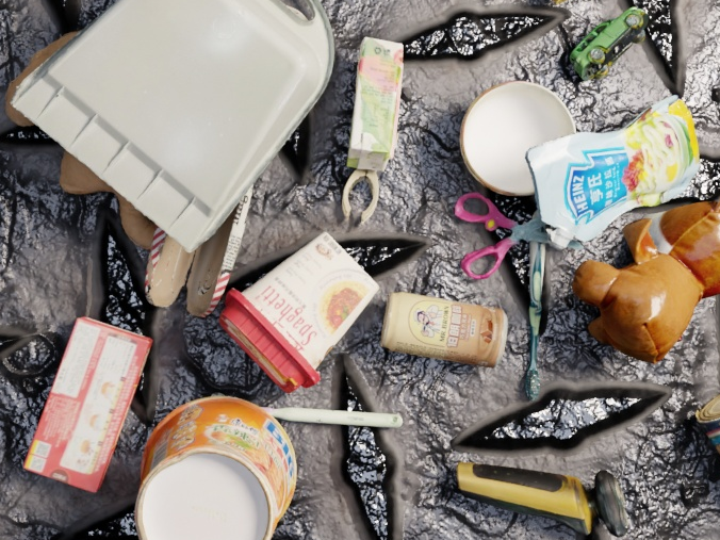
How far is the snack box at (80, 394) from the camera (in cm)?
94.8
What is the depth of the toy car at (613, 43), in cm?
99.7
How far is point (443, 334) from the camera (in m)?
0.92
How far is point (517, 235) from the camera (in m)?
0.97
